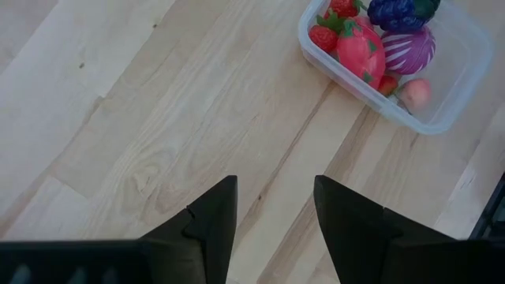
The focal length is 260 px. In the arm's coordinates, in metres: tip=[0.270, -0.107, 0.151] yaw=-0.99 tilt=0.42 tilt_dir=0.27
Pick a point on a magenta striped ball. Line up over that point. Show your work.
Magenta striped ball: pixel (409, 46)
Where the gripper would land: (244, 170)
Error right in the picture: about 0.154 m
Error up in the picture: about 0.119 m
Picture right, in the arm's axes = (cos(yaw), sin(yaw)) = (cos(-0.99), sin(-0.99)) = (0.549, -0.836)
Picture up, in the arm's axes = (-sin(yaw), cos(yaw)) = (0.836, 0.549)
Move = error right * picture right + error up * picture up = 0.154 * (0.549, -0.836) + 0.119 * (0.836, 0.549) = (0.184, -0.063) m
Goal = tip + move = (0.270, -0.107) + (0.184, -0.063) = (0.454, -0.170) m
Distance to move = sqrt(0.184^2 + (-0.063)^2) = 0.194 m
Lined up to begin with (within 0.02 m)? 0.194 >= 0.02, so no
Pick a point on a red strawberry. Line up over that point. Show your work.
Red strawberry: pixel (323, 36)
Where the gripper would land: (244, 170)
Error right in the picture: about 0.075 m
Error up in the picture: about 0.133 m
Picture right, in the arm's axes = (cos(yaw), sin(yaw)) = (cos(-0.99), sin(-0.99)) = (0.549, -0.836)
Picture up, in the arm's axes = (-sin(yaw), cos(yaw)) = (0.836, 0.549)
Move = error right * picture right + error up * picture up = 0.075 * (0.549, -0.836) + 0.133 * (0.836, 0.549) = (0.152, 0.010) m
Goal = tip + move = (0.270, -0.107) + (0.152, 0.010) = (0.422, -0.097) m
Distance to move = sqrt(0.152^2 + 0.010^2) = 0.152 m
Lined up to begin with (within 0.02 m)? 0.152 >= 0.02, so no
